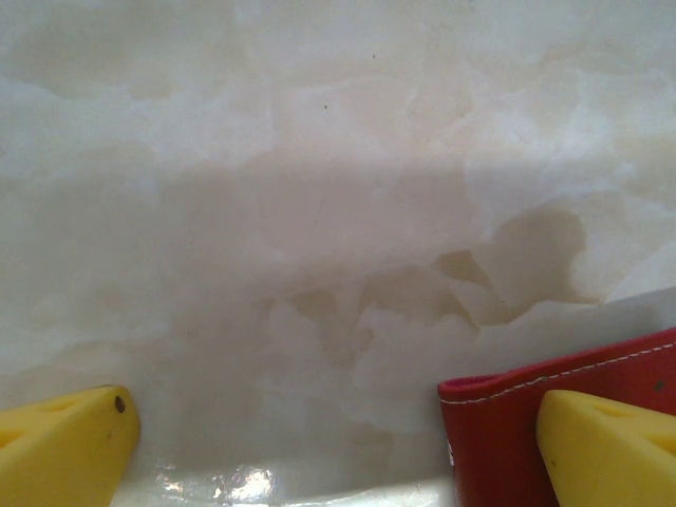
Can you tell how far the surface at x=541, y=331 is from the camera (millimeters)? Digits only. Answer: 105
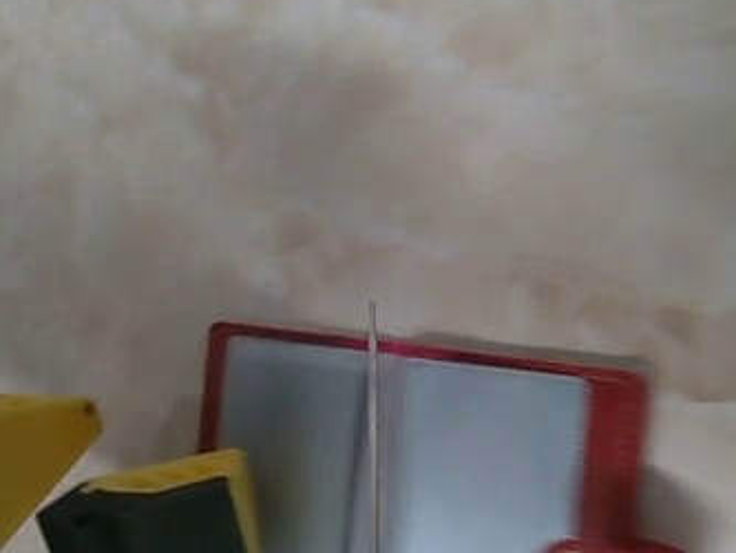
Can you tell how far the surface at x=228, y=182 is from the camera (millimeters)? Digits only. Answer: 320
